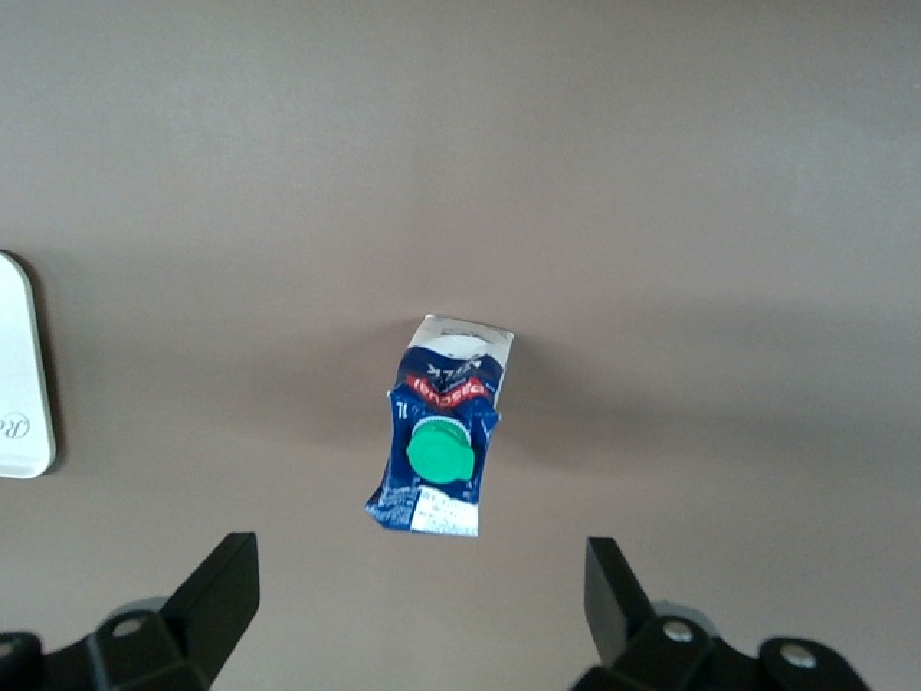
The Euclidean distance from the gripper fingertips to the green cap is 11.8 cm.
